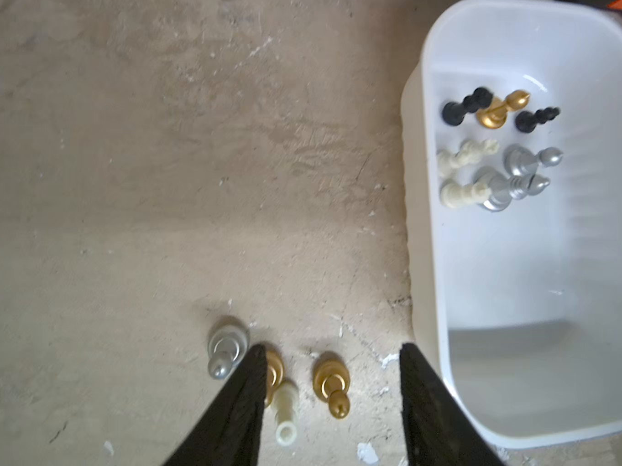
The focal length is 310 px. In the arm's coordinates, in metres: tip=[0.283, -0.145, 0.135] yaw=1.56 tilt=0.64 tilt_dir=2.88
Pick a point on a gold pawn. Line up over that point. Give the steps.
Gold pawn: at (496, 116)
Spot straight below the gripper: (304, 291)
Offset right in the picture: about 0.146 m
Offset up in the picture: about 0.122 m
Picture right, in the arm's axes = (cos(yaw), sin(yaw)) = (cos(1.56), sin(1.56)) = (0.011, 1.000)
Picture up, in the arm's axes = (-sin(yaw), cos(yaw)) = (-1.000, 0.011)
Move = offset right * picture right + offset up * picture up = 0.146 * (0.011, 1.000) + 0.122 * (-1.000, 0.011) = (-0.120, 0.147) m
Target = tip + move = (0.283, -0.145) + (-0.120, 0.147) = (0.163, 0.002) m
Length of the move = sqrt((-0.120)^2 + 0.147^2) = 0.190 m
Lined up already (within 0.02 m)? 0.190 >= 0.02, so no
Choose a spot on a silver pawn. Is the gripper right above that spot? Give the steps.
Silver pawn: at (520, 162)
Spot straight below the gripper: (304, 291)
Offset right in the picture: about 0.167 m
Offset up in the picture: about 0.090 m
Picture right, in the arm's axes = (cos(yaw), sin(yaw)) = (cos(1.56), sin(1.56)) = (0.011, 1.000)
Picture up, in the arm's axes = (-sin(yaw), cos(yaw)) = (-1.000, 0.011)
Move = offset right * picture right + offset up * picture up = 0.167 * (0.011, 1.000) + 0.090 * (-1.000, 0.011) = (-0.088, 0.168) m
Target = tip + move = (0.283, -0.145) + (-0.088, 0.168) = (0.195, 0.023) m
Length of the move = sqrt((-0.088)^2 + 0.168^2) = 0.190 m
Lined up (within 0.02 m)? 0.190 >= 0.02, so no
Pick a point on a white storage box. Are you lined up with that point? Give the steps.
White storage box: at (548, 318)
Spot straight below the gripper: (304, 291)
Offset right in the picture: about 0.194 m
Offset up in the picture: about -0.025 m
Picture right, in the arm's axes = (cos(yaw), sin(yaw)) = (cos(1.56), sin(1.56)) = (0.011, 1.000)
Picture up, in the arm's axes = (-sin(yaw), cos(yaw)) = (-1.000, 0.011)
Move = offset right * picture right + offset up * picture up = 0.194 * (0.011, 1.000) + (-0.025) * (-1.000, 0.011) = (0.027, 0.194) m
Target = tip + move = (0.283, -0.145) + (0.027, 0.194) = (0.310, 0.049) m
Length of the move = sqrt(0.027^2 + 0.194^2) = 0.196 m
Lined up (within 0.02 m)? 0.196 >= 0.02, so no
